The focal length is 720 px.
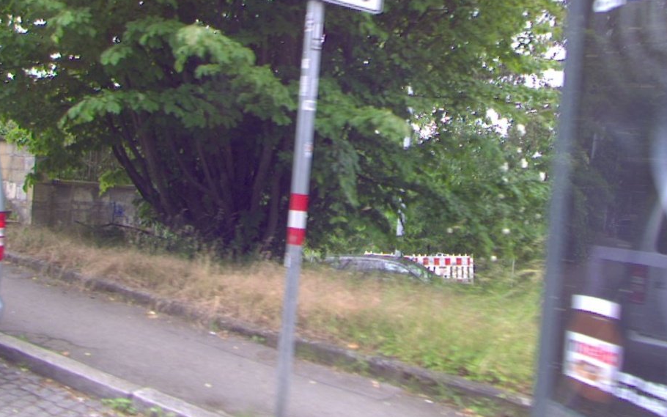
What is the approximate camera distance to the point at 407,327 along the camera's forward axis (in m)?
5.28

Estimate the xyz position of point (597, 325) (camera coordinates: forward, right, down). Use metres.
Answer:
(2.49, 0.90, 0.38)

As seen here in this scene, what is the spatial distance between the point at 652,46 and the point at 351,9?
1962 mm

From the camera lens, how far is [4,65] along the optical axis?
8.37 meters

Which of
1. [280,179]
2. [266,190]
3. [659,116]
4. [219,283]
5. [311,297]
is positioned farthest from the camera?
[266,190]

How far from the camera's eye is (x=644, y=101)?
2340 mm

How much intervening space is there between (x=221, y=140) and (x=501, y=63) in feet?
17.3

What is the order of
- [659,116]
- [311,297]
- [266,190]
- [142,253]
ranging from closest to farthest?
1. [659,116]
2. [311,297]
3. [142,253]
4. [266,190]

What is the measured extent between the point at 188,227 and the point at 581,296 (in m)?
7.14

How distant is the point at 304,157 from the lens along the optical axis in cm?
806

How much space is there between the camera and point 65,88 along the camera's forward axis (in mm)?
9388

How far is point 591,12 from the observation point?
2663mm

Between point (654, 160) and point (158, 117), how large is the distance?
6372mm

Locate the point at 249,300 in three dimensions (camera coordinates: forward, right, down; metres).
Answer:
(6.06, -0.71, 0.74)

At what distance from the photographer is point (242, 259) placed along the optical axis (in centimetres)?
812

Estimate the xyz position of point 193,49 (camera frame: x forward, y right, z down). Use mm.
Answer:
(4771, -928, -1017)

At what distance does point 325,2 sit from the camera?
3.90m

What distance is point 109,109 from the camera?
6.26 m

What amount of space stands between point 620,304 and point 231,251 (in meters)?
6.90

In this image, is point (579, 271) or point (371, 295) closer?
point (579, 271)

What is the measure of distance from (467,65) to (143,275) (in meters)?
5.81

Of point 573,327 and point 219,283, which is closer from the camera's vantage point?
point 573,327
